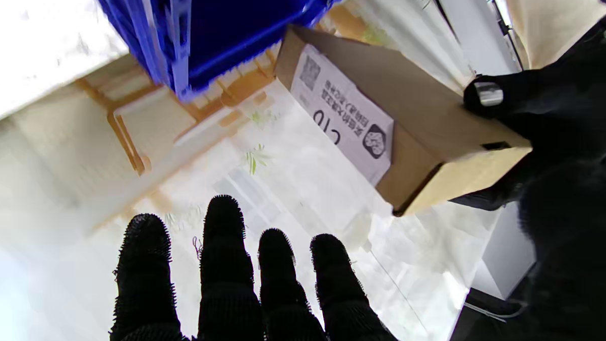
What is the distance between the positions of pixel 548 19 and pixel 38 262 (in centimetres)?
297.4

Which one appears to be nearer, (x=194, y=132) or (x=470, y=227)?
(x=194, y=132)

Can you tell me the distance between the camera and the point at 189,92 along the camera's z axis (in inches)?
10.04

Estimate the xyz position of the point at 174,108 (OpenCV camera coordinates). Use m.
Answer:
(-0.293, -0.141, 0.616)

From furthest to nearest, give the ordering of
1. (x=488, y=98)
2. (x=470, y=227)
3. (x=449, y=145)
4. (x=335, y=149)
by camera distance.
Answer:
(x=470, y=227)
(x=335, y=149)
(x=488, y=98)
(x=449, y=145)

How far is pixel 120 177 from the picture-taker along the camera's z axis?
1.744 ft

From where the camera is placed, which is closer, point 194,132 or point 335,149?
point 194,132

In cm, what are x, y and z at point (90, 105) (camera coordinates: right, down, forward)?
(-43.8, -13.4, 55.1)

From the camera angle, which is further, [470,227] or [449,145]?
[470,227]

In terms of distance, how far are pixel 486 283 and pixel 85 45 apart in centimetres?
240.1

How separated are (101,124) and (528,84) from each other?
2.195ft

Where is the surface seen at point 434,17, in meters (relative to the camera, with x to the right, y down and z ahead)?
(0.537, -0.625, 1.140)

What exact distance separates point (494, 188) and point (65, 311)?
1.998ft

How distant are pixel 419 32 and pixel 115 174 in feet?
3.878

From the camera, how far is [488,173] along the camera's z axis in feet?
0.465

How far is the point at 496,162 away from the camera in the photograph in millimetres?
136

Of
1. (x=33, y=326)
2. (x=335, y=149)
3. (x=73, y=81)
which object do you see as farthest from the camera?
(x=335, y=149)

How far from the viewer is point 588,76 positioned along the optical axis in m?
0.155

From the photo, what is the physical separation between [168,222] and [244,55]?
38.6 centimetres

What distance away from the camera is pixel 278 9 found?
1.013 ft

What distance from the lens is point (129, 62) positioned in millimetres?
600

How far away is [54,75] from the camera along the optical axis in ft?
1.151

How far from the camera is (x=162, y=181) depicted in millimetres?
556
